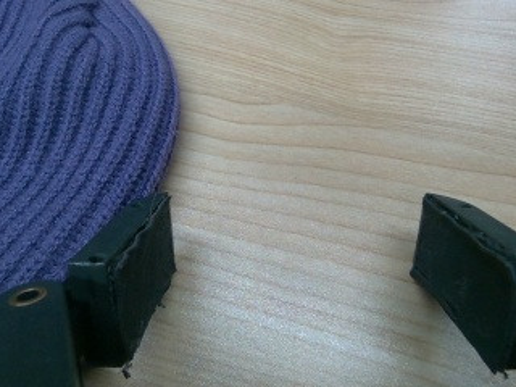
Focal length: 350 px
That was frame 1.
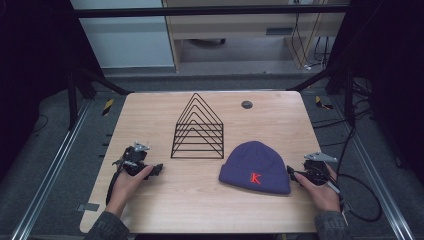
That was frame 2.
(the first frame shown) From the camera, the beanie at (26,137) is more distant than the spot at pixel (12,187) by 1.0 in.
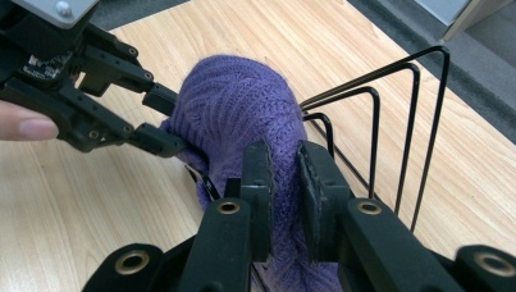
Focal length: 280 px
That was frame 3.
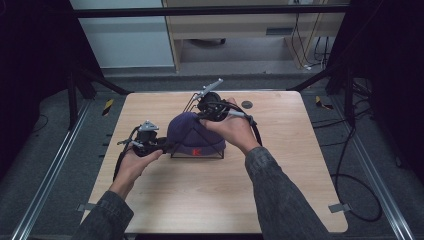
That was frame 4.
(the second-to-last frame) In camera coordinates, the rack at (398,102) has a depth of 14.1 in.
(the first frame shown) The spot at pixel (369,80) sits 5.8 in from the camera.
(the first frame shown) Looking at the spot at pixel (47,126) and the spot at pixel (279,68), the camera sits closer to the spot at pixel (47,126).
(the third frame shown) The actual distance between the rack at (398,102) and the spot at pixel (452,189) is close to 4.9 in.
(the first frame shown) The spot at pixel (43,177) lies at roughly 4.0 in from the camera.
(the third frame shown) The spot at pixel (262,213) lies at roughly 3.0 in from the camera.
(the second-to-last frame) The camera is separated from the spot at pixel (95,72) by 8.1 in.
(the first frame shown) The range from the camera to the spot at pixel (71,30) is 5.6 in.
